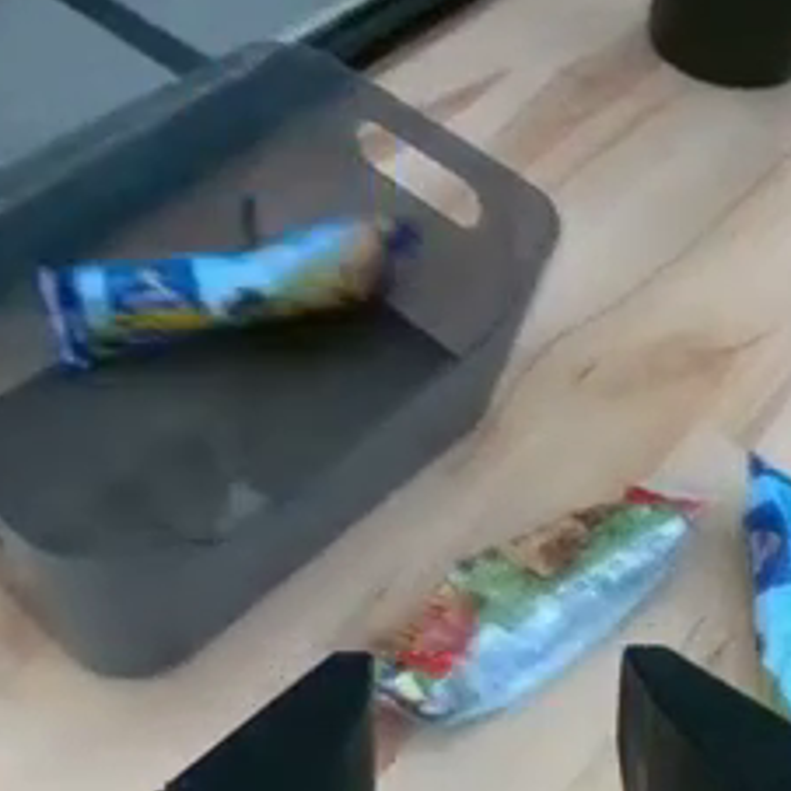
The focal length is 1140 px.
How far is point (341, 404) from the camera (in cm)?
40.9
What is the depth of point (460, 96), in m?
0.528
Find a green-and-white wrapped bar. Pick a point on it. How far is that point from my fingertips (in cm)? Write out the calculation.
Where the fingertips would meet: pixel (508, 708), depth ≈ 11.0 cm
Green-and-white wrapped bar: pixel (526, 600), depth ≈ 34.8 cm
Ahead = object depth - fingertip depth = 34.8 - 11.0 = 23.8 cm
Right of the fingertips ≈ 2.8 cm
Down from the fingertips ≈ 0.9 cm
Straight-line distance = √(ahead² + right² + down²) = √(23.8² + 2.8² + 0.9²) = 24.0 cm
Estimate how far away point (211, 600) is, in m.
0.328
